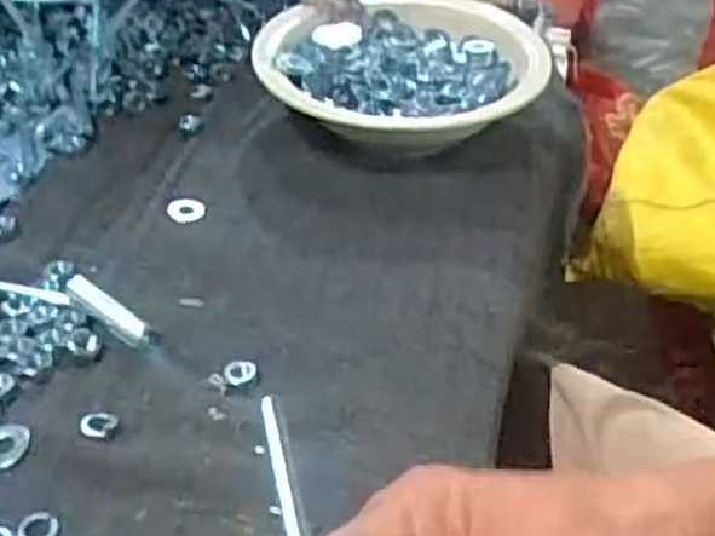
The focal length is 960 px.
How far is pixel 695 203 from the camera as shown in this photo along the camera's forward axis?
719 millimetres

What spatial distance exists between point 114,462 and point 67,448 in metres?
0.020

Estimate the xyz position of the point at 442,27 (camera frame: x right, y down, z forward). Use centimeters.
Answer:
(5.6, -15.8, 61.8)

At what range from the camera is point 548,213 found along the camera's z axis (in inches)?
21.51

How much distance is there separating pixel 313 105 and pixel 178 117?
0.325 feet

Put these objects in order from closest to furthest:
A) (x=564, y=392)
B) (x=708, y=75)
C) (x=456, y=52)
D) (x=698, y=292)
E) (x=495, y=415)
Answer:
(x=495, y=415)
(x=564, y=392)
(x=456, y=52)
(x=698, y=292)
(x=708, y=75)

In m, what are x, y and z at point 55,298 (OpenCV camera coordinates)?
(-0.134, 0.013, 0.440)

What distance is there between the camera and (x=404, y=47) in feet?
1.979

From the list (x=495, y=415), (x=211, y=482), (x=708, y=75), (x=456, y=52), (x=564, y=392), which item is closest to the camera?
(x=211, y=482)

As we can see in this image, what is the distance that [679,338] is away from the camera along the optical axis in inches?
32.03

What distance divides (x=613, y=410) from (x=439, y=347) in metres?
0.127

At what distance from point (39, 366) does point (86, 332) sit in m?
0.023

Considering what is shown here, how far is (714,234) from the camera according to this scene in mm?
698

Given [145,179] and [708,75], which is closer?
[145,179]

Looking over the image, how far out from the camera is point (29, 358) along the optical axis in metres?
0.412

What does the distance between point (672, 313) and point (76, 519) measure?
57.7 centimetres

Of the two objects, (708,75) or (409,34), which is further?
(708,75)

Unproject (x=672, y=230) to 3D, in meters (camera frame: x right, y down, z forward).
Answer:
(0.235, -0.028, 0.704)

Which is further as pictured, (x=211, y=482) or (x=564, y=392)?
(x=564, y=392)

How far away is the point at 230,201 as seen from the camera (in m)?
0.514

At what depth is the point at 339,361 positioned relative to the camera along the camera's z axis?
0.413m

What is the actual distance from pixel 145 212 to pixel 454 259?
16.0cm

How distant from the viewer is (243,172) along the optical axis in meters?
0.536
